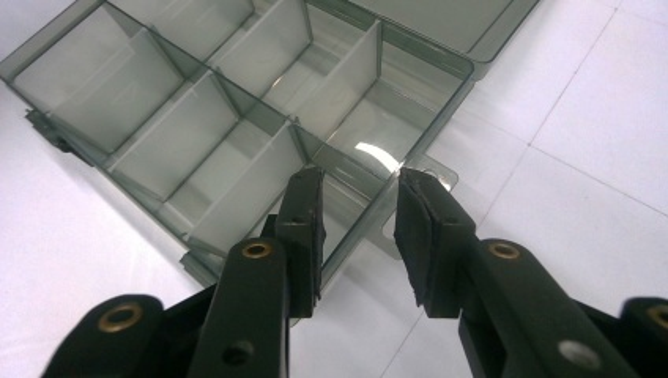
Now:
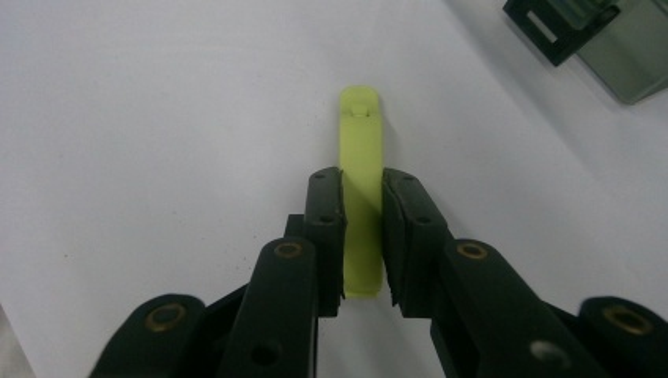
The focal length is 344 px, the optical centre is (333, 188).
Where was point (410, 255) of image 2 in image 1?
on the gripper
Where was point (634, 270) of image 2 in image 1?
out of view
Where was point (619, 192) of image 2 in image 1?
out of view
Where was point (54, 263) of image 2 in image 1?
out of view
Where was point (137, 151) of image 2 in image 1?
out of view
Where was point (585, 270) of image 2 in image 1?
out of view
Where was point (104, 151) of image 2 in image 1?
out of view
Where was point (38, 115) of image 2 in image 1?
out of view
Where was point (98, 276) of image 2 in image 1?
out of view
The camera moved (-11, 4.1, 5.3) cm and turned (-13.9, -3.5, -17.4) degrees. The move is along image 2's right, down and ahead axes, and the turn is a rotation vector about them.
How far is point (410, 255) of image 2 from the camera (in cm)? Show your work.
Same point in image 1: it moves with the camera, so can't triangulate
Depth by eye ≈ 7.4 cm
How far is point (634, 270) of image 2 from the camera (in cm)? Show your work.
Same point in image 1: out of view, so can't triangulate
Depth by eye ≈ 10.4 cm
